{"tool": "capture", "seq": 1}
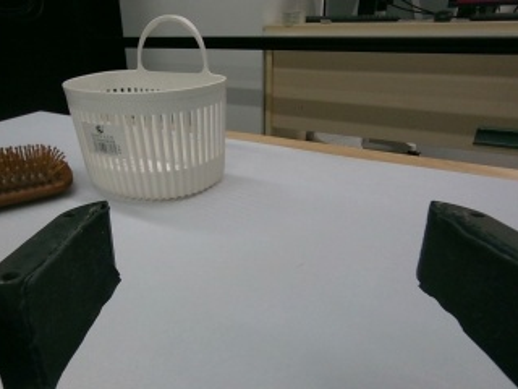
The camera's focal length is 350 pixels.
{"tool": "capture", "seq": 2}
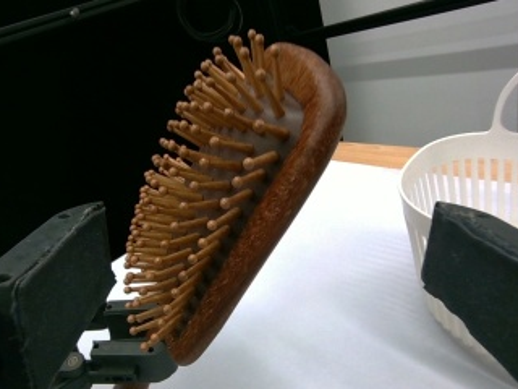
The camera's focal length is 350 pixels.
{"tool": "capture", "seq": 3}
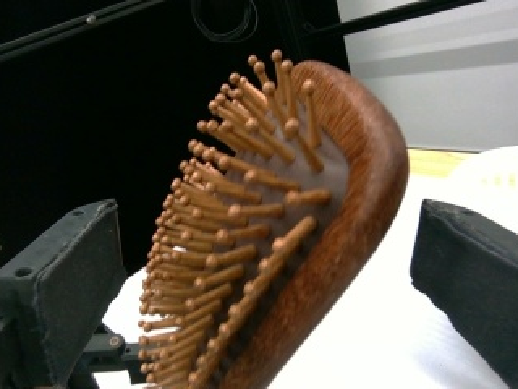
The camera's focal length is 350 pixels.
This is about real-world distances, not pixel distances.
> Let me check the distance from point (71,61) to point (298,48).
roughly 811 millimetres
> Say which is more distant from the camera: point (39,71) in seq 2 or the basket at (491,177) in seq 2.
Looks like point (39,71) in seq 2.
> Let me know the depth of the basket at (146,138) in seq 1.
The depth is 292 millimetres.
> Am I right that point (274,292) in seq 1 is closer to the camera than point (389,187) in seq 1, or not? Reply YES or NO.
YES
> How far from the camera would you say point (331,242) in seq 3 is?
That's 76 millimetres.
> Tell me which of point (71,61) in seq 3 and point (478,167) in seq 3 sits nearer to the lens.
point (478,167) in seq 3
